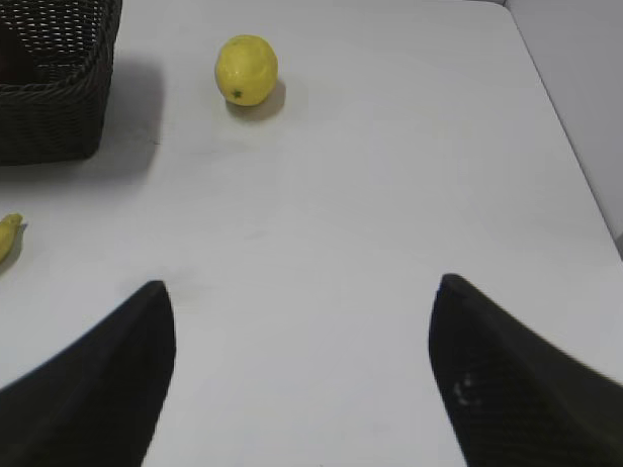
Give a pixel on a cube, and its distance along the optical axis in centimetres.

I can't tell, because I don't see any cube.

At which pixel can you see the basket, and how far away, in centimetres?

(46, 103), 35cm

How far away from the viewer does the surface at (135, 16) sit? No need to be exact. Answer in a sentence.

Its depth is about 57cm.

